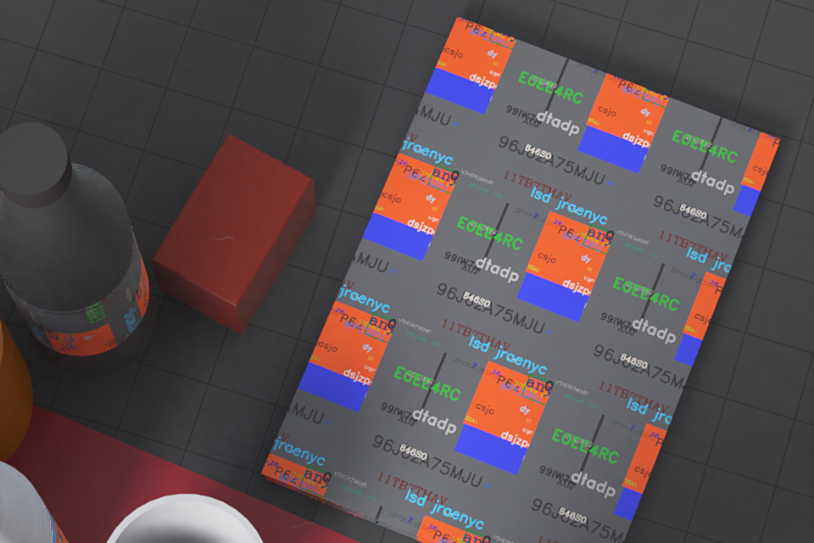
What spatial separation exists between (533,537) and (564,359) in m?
0.085

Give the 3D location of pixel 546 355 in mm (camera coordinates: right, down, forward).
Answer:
(65, 39, 1288)

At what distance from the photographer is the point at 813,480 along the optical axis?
128.2 cm

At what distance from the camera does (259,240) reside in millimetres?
1262

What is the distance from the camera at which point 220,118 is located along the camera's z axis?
52.43 inches

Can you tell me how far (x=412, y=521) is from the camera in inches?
49.87

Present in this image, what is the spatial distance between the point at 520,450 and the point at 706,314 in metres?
0.109

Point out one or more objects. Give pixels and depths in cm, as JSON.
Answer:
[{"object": "block", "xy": [235, 233], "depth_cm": 126.3}]

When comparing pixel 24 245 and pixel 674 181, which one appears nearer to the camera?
pixel 24 245

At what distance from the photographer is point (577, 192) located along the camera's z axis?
1.311 meters

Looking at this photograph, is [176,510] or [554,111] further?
[554,111]

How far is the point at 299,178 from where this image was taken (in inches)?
50.01

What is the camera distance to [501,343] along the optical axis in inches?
50.79

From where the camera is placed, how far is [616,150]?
4.320ft

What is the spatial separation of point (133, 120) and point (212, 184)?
0.082 metres

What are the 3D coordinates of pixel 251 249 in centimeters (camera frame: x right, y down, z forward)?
(-7.1, -1.0, 126.1)

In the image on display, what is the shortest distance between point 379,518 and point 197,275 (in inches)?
5.45
